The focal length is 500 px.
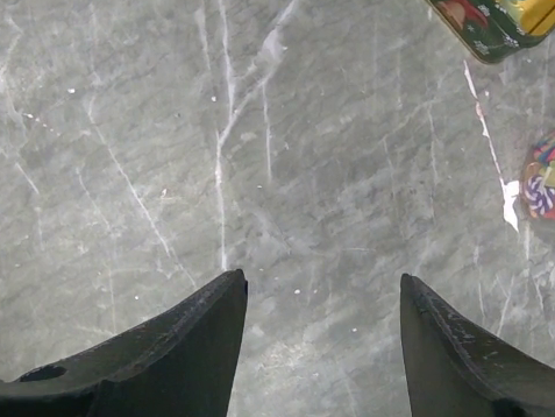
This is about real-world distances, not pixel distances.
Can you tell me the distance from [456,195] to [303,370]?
0.489 ft

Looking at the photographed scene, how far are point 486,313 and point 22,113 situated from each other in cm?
30.7

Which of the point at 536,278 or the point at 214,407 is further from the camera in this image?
the point at 536,278

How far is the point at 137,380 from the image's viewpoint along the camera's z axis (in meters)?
0.07

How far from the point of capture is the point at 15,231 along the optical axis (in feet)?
1.00

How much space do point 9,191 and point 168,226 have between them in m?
0.09

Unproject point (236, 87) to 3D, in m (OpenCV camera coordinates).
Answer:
(-0.023, -0.071, 0.306)

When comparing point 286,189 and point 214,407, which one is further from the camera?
point 286,189

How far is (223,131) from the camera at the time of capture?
30.6 centimetres

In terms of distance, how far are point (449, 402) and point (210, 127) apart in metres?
0.25

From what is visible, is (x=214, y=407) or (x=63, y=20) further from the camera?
(x=63, y=20)

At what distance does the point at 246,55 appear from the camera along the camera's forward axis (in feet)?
1.00

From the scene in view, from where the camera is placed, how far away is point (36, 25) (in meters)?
0.30

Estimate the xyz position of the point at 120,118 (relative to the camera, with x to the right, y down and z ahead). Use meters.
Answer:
(-0.089, -0.051, 0.304)

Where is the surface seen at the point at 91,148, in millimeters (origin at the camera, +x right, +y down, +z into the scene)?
(-105, -34, 304)

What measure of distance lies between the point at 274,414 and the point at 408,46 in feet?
0.81

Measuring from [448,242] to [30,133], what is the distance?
0.842ft

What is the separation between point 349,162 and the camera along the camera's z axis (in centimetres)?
31.0

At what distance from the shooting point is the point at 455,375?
0.07m

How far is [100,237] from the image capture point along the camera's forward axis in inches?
12.06

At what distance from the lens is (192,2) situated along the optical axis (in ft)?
0.99
